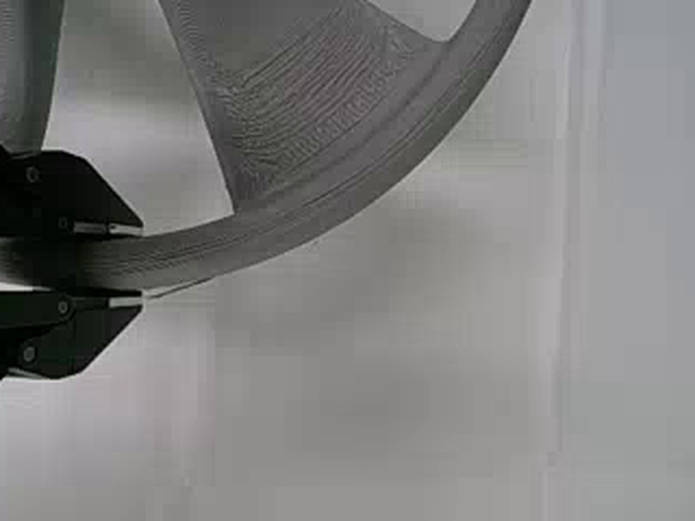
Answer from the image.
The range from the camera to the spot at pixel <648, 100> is 440 mm.
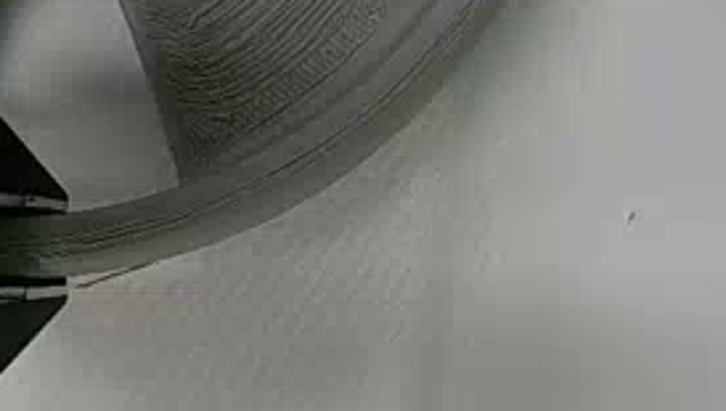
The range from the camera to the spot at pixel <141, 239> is 128 mm.
